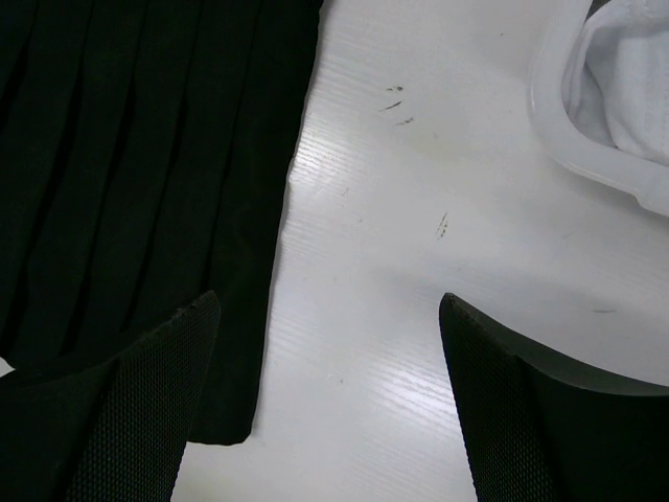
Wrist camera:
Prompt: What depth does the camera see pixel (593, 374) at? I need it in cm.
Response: 7.6

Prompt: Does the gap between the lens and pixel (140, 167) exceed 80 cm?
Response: No.

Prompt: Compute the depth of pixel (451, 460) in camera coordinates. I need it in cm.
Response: 30.7

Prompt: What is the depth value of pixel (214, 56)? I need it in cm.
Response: 28.6

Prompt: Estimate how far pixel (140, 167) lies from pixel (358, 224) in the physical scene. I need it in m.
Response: 0.169

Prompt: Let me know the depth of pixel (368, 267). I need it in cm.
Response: 29.7

